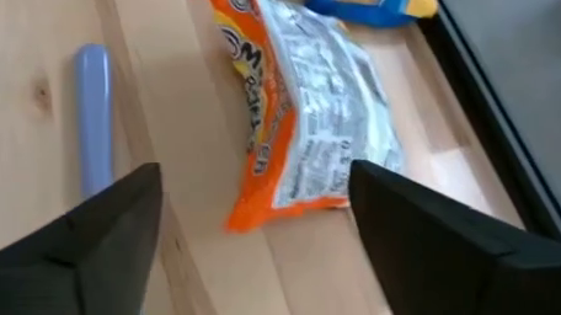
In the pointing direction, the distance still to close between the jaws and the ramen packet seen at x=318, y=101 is 7.3 cm.
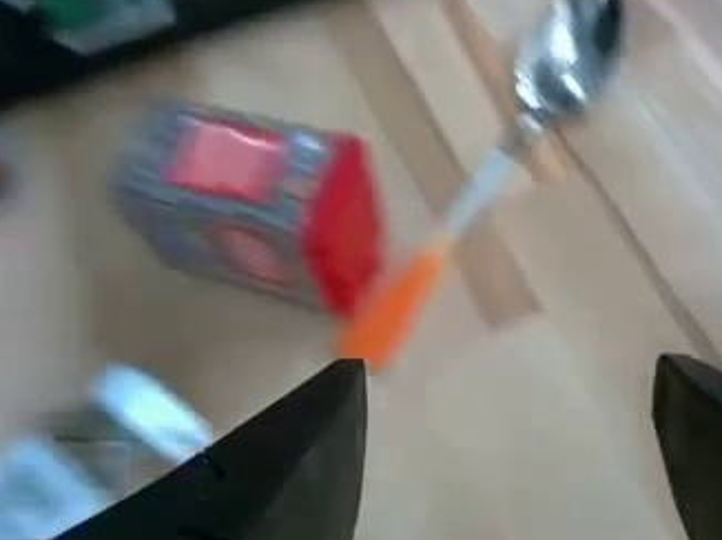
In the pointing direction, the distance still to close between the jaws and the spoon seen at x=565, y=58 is 22.6 cm.
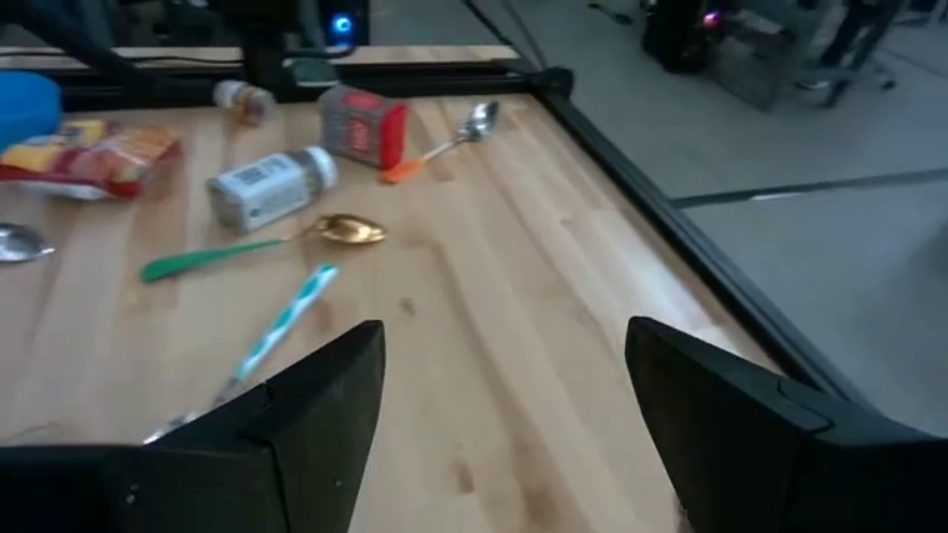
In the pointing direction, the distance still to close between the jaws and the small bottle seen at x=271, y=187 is 32.5 cm.
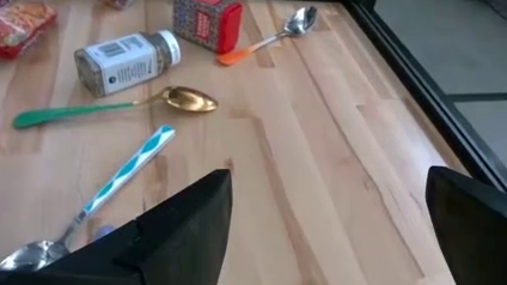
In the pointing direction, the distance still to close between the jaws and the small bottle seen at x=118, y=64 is 31.9 cm.
